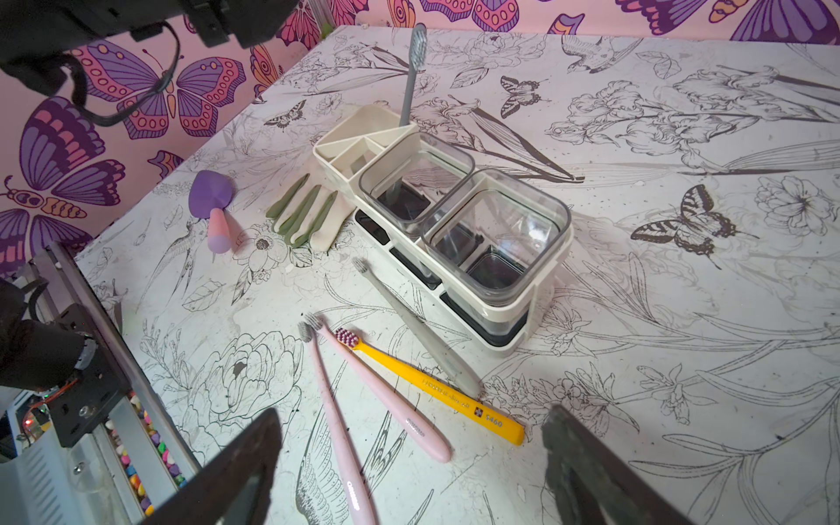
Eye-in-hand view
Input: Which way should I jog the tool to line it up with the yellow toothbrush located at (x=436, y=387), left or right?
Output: Right
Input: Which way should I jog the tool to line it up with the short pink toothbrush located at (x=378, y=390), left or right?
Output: Left
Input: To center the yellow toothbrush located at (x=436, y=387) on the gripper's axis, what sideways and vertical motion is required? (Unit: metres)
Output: 0.018 metres right; 0.112 metres down
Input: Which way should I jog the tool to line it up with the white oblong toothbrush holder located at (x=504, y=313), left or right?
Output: Right
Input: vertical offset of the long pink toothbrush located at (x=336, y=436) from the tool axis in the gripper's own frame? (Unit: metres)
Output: 0.148 metres down
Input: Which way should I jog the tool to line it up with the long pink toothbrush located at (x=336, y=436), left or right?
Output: Left
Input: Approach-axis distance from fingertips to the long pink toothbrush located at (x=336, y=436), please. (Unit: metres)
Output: Approximately 0.096 metres
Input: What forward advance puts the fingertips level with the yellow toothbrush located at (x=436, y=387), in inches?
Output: Approximately 4.4 inches
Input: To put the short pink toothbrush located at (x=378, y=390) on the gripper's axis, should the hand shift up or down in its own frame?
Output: Down
